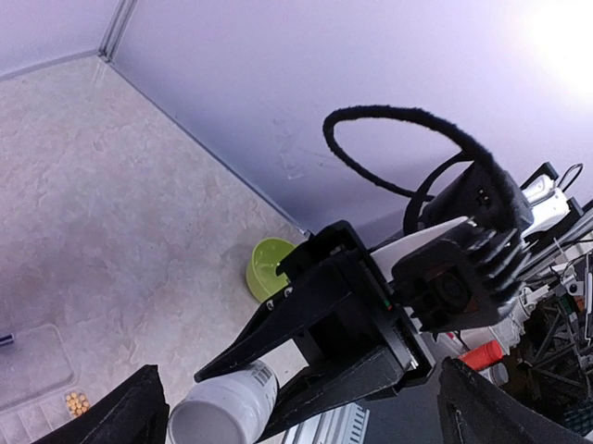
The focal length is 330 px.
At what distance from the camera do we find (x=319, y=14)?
1.605 ft

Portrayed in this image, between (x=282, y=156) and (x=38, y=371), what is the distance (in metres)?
0.557

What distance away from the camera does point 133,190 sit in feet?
1.454

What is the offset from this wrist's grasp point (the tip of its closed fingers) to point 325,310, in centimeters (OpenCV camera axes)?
(1.1, -1.2, 4.7)

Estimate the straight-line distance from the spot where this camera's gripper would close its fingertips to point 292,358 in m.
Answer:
0.377

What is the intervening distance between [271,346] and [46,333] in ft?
0.952

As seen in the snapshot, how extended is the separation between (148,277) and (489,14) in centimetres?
64.9

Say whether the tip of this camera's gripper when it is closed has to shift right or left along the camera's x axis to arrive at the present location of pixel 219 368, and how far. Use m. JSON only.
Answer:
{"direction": "left", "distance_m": 0.033}

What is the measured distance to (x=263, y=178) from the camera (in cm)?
69.2

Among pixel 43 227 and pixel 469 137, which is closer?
pixel 469 137

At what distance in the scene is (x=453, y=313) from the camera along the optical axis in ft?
0.343

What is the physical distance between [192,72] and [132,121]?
0.584ft

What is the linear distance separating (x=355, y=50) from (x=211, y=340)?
506mm

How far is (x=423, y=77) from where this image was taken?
49.1 cm

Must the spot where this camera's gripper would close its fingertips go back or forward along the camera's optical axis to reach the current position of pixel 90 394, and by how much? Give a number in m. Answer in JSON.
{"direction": "forward", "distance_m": 0.161}

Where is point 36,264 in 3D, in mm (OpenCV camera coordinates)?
(-299, 48, 290)

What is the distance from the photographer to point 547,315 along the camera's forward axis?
3.029m

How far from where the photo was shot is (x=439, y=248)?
3.87 inches

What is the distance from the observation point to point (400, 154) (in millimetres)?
574

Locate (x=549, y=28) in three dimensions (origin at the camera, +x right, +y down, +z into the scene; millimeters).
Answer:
(421, -325, 362)

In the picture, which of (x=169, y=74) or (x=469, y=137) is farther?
(x=169, y=74)

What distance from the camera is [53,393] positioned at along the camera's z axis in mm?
229

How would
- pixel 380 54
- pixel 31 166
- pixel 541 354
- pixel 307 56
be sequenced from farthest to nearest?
pixel 541 354
pixel 307 56
pixel 380 54
pixel 31 166

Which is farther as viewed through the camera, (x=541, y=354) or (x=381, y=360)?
(x=541, y=354)

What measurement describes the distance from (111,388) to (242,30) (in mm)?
607

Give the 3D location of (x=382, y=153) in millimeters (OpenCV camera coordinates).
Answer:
(157, -129, 586)

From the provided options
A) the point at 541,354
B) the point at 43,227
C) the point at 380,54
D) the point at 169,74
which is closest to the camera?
the point at 43,227
